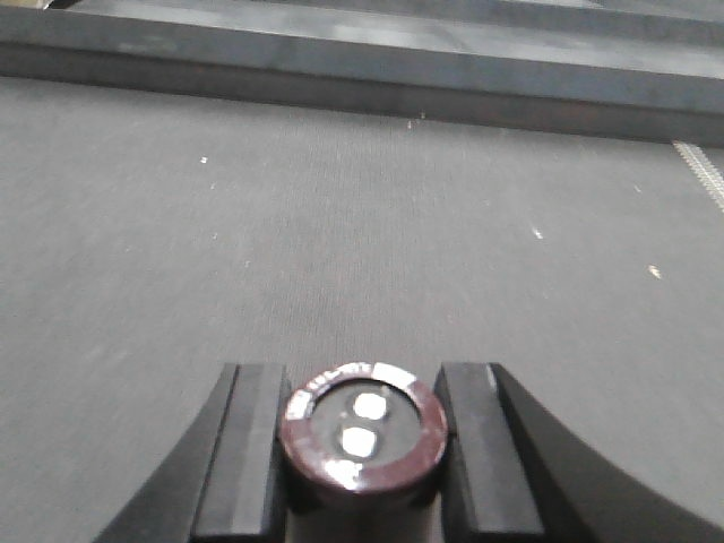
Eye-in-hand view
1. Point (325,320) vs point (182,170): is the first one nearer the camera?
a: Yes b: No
a: Yes
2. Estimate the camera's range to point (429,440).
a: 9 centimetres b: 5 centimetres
a: 9 centimetres
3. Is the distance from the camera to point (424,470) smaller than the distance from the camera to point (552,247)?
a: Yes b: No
a: Yes
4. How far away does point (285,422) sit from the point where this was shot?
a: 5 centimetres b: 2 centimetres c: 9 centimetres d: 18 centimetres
c: 9 centimetres
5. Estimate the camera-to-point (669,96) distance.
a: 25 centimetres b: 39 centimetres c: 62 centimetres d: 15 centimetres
c: 62 centimetres
